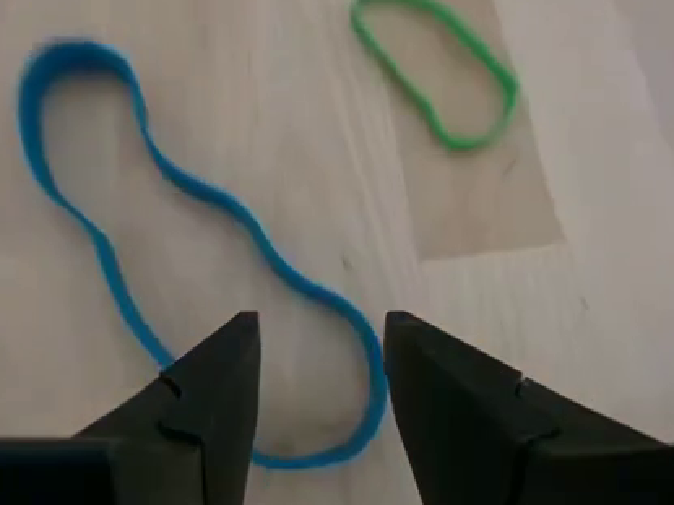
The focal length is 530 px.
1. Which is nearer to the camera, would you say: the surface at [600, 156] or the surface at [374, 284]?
the surface at [374, 284]
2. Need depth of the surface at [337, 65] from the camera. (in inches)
approximately 7.3 inches
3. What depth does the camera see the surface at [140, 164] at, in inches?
approximately 6.4 inches
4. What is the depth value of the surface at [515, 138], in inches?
approximately 7.3 inches
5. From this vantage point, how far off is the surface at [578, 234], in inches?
approximately 7.0 inches
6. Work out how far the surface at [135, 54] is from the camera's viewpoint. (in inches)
approximately 6.9 inches
